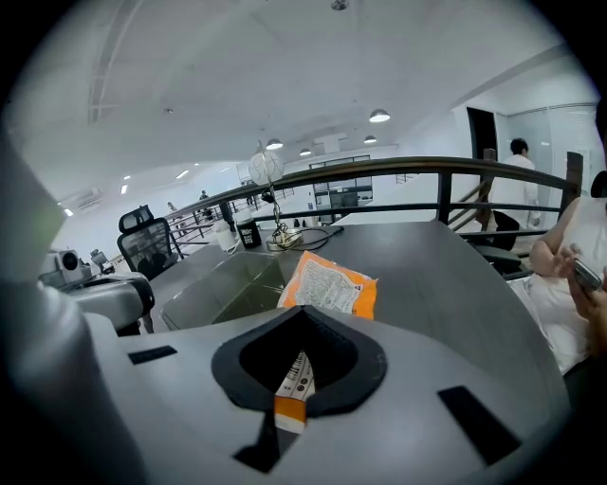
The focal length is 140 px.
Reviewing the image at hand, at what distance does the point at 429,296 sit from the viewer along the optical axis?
8.47 inches

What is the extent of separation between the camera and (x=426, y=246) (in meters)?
0.357

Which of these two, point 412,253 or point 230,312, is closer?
point 230,312

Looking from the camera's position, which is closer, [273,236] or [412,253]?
[412,253]

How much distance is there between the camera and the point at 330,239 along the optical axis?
52.3cm

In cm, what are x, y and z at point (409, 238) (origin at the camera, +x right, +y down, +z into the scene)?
(35.6, -0.1, 42.1)

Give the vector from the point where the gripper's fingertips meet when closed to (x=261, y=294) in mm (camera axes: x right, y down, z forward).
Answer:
(-70, 48, 137)

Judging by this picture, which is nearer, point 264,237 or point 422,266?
point 422,266

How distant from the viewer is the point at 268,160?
1.456ft

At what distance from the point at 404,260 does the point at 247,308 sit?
0.380m

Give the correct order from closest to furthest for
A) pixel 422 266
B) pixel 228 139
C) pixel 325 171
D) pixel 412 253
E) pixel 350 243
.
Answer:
1. pixel 422 266
2. pixel 412 253
3. pixel 350 243
4. pixel 325 171
5. pixel 228 139

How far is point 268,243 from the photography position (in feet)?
1.799

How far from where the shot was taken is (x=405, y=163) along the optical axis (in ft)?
1.679

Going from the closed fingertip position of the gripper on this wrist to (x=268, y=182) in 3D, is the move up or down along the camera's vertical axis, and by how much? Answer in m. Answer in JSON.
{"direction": "up", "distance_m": 0.255}

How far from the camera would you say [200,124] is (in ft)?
7.696

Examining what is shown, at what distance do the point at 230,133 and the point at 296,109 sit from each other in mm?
1901

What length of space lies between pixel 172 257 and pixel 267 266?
1.001 m

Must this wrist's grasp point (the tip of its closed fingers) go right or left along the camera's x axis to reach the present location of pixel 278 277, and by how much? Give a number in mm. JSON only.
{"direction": "left", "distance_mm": 44}

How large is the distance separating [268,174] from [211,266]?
0.415 meters

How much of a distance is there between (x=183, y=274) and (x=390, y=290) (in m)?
0.716

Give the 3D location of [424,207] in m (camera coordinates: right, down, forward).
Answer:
(0.603, -0.153, 0.586)

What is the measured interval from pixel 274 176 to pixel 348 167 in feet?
1.152

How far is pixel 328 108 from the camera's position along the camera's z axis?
321.9 cm

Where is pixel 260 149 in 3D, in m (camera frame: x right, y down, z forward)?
(-0.157, -0.324, 0.460)

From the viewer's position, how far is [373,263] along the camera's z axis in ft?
1.152

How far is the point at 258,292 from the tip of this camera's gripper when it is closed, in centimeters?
15.7

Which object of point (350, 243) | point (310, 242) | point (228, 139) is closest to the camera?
point (350, 243)
